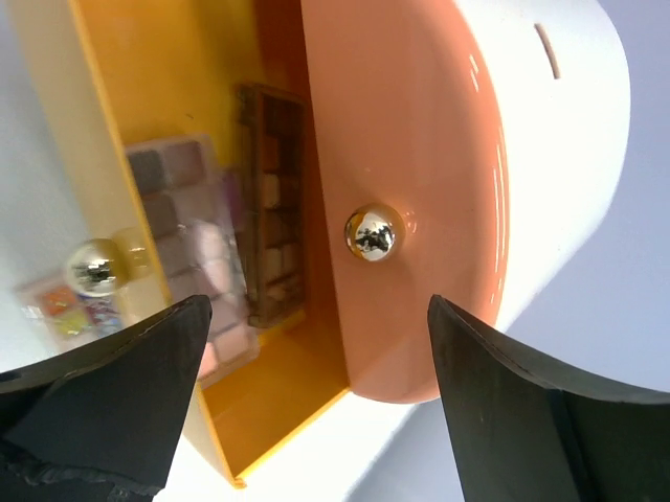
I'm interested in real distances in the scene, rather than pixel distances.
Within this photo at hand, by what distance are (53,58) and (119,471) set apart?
0.420 feet

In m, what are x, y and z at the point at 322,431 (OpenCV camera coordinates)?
(-0.015, 0.216, 0.506)

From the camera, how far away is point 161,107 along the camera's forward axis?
19.5 centimetres

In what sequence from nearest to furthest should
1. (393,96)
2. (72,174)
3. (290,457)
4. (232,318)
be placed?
1. (393,96)
2. (72,174)
3. (232,318)
4. (290,457)

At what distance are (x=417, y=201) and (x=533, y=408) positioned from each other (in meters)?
0.09

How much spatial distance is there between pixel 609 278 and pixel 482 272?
0.40m

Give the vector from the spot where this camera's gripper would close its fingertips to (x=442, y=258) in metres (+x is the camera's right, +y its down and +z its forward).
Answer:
(0.045, -0.016, 0.000)

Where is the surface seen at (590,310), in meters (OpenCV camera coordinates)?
(0.312, 0.065, 0.496)

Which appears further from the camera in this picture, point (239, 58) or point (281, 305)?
point (281, 305)

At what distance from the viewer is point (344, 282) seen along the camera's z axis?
7.56 inches

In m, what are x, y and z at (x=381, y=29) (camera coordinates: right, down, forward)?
(0.015, -0.074, 0.133)

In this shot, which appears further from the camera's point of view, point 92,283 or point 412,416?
point 412,416

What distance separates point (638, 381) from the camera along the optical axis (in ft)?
1.67

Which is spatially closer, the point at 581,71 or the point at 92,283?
the point at 92,283

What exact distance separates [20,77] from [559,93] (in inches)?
11.09

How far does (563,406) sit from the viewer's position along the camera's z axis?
0.06 metres

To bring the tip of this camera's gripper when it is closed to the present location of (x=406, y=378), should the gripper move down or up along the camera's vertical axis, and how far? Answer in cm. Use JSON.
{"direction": "down", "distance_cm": 3.9}

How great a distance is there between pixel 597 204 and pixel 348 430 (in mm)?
434

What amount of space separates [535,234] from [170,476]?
1.215 feet

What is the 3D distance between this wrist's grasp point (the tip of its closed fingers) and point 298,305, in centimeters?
12.6

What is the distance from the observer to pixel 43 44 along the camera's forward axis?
0.14 m

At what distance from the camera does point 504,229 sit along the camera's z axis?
0.13m

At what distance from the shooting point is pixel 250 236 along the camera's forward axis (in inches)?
9.18

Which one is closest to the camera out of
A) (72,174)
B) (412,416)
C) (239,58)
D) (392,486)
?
(72,174)

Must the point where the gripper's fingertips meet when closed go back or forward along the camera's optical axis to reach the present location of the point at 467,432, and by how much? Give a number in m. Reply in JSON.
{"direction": "back", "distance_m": 0.045}

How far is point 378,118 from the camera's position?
0.15 m

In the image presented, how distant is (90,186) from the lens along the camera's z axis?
15.9 cm
